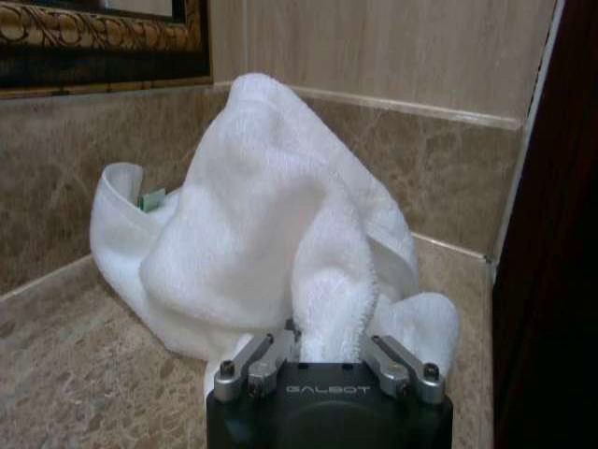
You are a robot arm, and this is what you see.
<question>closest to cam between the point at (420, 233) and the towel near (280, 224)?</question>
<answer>Comparing how far the point at (420, 233) and the towel near (280, 224) are from the camera, the nearer is the towel near (280, 224).</answer>
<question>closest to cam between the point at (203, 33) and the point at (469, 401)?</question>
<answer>Comparing how far the point at (203, 33) and the point at (469, 401) are from the camera, the nearer is the point at (469, 401).</answer>
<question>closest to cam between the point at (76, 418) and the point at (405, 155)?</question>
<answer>Comparing how far the point at (76, 418) and the point at (405, 155) are from the camera, the nearer is the point at (76, 418).</answer>
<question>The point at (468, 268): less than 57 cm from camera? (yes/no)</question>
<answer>Yes.</answer>
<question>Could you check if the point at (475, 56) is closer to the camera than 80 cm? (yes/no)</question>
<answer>Yes.</answer>
